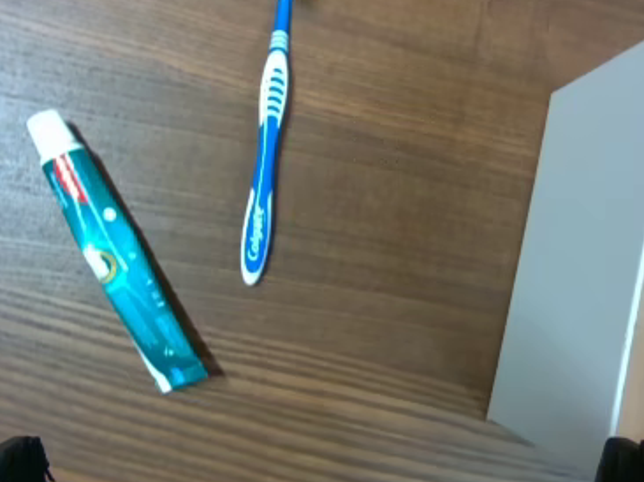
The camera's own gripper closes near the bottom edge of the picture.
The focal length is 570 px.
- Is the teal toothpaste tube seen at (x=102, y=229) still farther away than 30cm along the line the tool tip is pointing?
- no
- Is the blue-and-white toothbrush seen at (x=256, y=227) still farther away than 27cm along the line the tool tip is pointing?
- no
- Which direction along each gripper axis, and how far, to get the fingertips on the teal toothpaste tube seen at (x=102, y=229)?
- left by 10.2cm; down by 3.0cm; forward by 17.3cm
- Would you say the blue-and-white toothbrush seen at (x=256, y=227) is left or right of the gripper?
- left
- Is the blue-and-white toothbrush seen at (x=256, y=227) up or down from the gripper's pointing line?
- down
